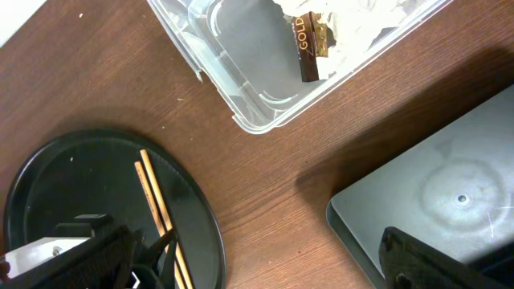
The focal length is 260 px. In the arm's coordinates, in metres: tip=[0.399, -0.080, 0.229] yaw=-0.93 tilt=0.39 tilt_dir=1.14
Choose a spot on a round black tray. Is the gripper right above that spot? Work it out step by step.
Round black tray: pixel (77, 180)
Where the gripper would land: (291, 156)
Error right in the image ≈ -0.317 m
Error up in the image ≈ -0.048 m
Image right, in the arm's axes = (cos(yaw), sin(yaw)) = (cos(-0.93), sin(-0.93)) = (0.598, -0.802)
Image up, in the arm's axes = (-sin(yaw), cos(yaw)) = (0.802, 0.598)
Move = error right × image right + error up × image up = -0.317 × (0.598, -0.802) + (-0.048) × (0.802, 0.598) = (-0.228, 0.226) m
New position = tip + move = (0.399, -0.080) + (-0.228, 0.226) = (0.171, 0.146) m
Distance to move = √((-0.228)² + 0.226²) = 0.321 m
Lined up (within 0.02 m)? 0.321 ≥ 0.02, so no
